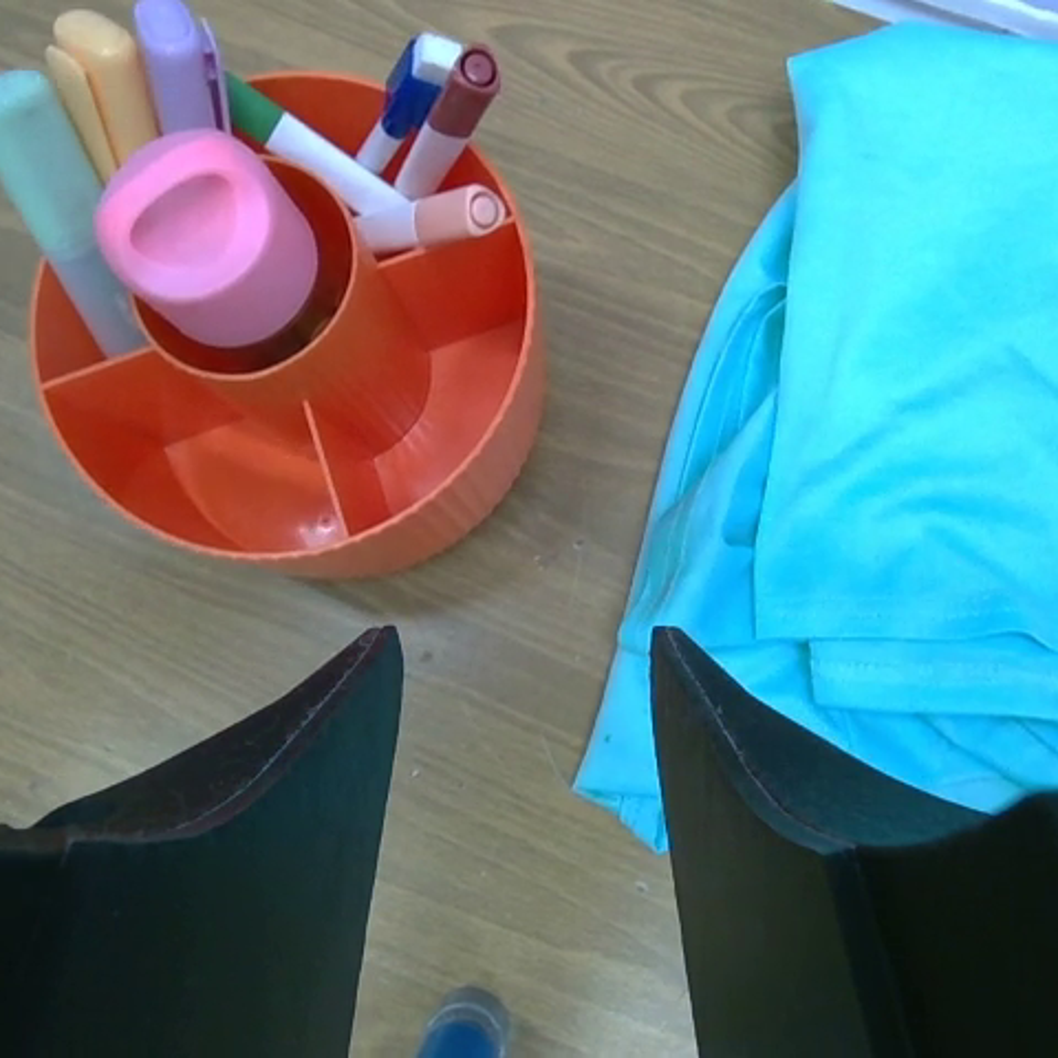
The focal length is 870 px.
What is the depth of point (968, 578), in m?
0.302
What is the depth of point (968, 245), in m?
0.314
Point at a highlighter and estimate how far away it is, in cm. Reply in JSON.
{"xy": [98, 42], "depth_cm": 21.8}
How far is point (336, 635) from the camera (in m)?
0.329
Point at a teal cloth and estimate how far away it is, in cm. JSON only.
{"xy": [955, 508], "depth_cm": 30.8}
